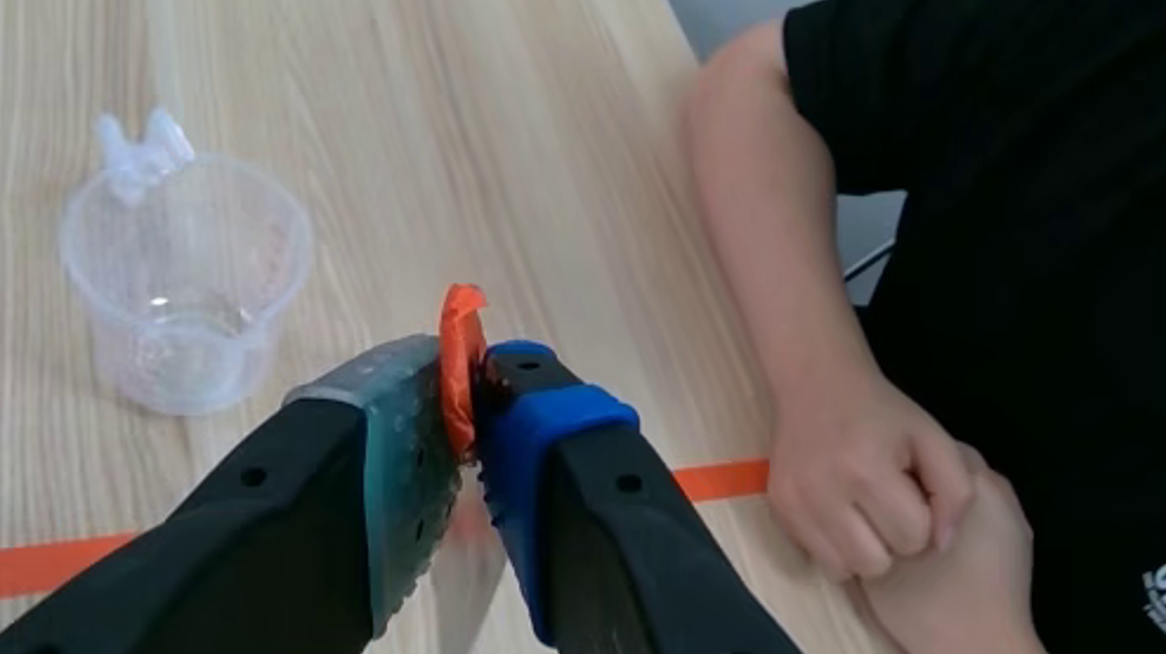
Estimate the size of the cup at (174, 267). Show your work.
True span ≈ 11.0 cm
Endpoints: (123, 395), (220, 156)
Span in pixels = sqrt((220 - 123)^2 + (395 - 156)^2) = 258 px
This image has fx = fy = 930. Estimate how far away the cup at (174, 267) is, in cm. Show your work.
Depth = focal length * true span / span in pixels = 930 * 11.0 / 258 = 39.7 cm
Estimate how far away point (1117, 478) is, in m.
0.467
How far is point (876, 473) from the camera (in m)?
0.447
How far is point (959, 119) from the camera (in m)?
0.527
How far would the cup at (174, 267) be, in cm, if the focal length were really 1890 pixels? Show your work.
Depth = focal length * true span / span in pixels = 1890 * 11.0 / 258 = 80.6 cm
